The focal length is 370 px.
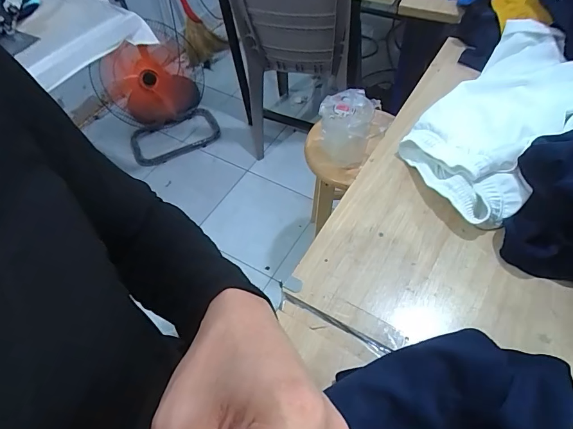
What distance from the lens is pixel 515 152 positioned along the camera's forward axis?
0.578 meters

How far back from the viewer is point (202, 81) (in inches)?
92.72

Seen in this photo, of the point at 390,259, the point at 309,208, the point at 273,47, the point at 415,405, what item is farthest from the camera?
the point at 309,208

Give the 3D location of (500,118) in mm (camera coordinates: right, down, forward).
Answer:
(408, -183, 682)

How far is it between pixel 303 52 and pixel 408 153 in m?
0.934

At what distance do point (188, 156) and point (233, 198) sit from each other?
364 millimetres

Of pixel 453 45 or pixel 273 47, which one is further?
pixel 273 47

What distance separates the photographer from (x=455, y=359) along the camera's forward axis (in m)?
0.418

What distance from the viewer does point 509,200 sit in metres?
0.569

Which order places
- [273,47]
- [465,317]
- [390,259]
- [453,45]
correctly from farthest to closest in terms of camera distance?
1. [273,47]
2. [453,45]
3. [390,259]
4. [465,317]

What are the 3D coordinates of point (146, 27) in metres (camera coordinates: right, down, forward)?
(-0.437, -0.590, 1.218)

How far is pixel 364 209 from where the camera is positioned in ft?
2.071

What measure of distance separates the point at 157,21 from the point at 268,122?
0.879 meters

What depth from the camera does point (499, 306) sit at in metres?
0.512

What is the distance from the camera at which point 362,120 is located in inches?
33.47

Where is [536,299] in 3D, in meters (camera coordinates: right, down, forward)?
(0.364, 0.124, 0.514)

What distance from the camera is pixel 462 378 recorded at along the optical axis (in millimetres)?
409

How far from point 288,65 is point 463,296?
123.4 cm

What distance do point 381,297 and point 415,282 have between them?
0.059 meters

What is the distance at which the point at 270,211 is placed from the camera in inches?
70.05

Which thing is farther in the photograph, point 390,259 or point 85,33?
point 85,33

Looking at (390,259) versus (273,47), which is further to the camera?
(273,47)

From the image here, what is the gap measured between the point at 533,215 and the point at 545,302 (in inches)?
5.02
